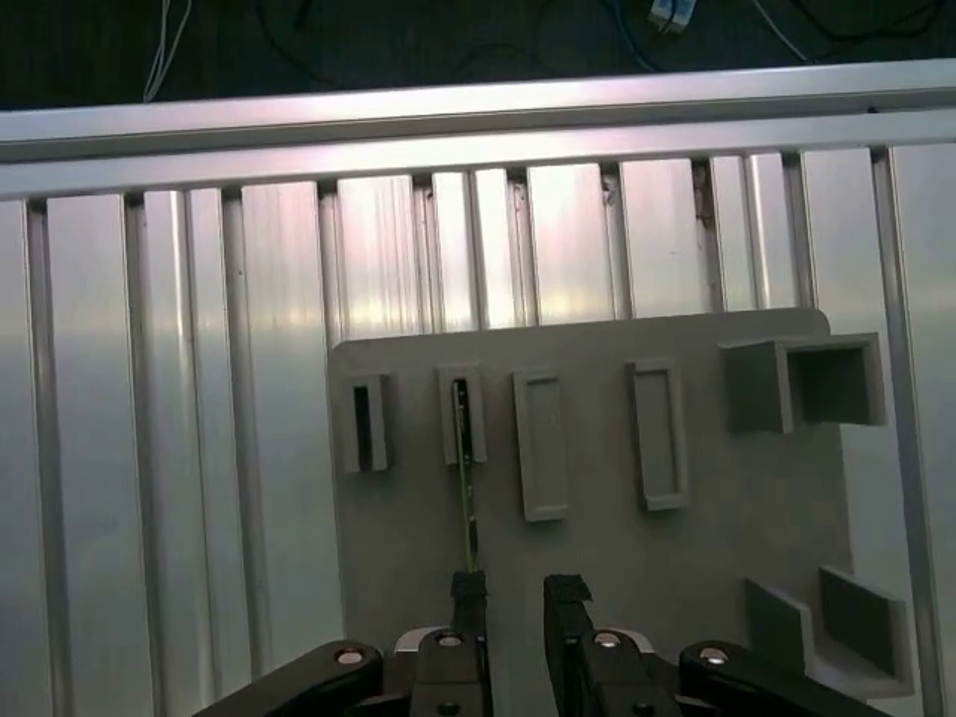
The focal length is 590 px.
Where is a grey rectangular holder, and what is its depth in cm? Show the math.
Position in the image: (539, 418)
Endpoints: (535, 371), (548, 518)
Apparent size = √((548 - 535)² + (518 - 371)²) = 148 px
True size ≈ 5.6 cm
Distance = focal length · true size / apparent size = 590 · 5.6 / 148 = 22.3 cm
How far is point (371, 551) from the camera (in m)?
0.235
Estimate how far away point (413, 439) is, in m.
0.236
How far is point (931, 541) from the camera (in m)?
0.248
